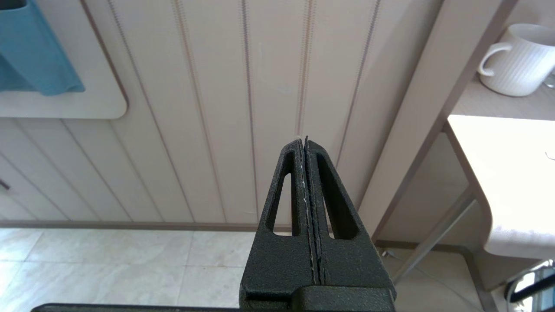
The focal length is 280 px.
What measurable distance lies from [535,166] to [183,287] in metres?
0.97

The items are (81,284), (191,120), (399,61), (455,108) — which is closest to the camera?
(455,108)

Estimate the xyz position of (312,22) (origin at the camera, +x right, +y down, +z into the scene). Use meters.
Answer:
(0.062, -0.259, 0.536)

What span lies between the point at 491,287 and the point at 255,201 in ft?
2.78

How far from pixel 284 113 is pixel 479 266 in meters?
0.92

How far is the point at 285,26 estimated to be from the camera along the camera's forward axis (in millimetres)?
540

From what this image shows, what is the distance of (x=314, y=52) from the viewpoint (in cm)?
57.9

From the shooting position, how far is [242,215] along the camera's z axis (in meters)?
1.03

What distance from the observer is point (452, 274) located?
3.295ft

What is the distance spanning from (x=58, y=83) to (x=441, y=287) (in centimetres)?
123.8

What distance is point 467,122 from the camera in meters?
0.46

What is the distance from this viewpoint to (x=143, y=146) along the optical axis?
771 millimetres

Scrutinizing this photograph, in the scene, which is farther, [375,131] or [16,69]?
[375,131]

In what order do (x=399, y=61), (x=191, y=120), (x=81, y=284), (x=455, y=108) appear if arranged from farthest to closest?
1. (x=81, y=284)
2. (x=191, y=120)
3. (x=399, y=61)
4. (x=455, y=108)

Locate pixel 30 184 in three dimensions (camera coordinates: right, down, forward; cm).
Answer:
(-79.2, 7.9, 89.6)

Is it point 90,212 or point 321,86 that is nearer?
point 321,86

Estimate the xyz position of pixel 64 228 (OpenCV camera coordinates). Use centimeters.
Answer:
(-82.7, 26.2, 108.6)

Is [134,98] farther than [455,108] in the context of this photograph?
Yes

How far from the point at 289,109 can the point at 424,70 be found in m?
0.29

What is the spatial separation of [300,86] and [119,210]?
2.608ft

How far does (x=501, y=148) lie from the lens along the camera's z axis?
1.371 ft

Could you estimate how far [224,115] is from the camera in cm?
69.6

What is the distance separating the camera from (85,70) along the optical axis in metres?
0.59
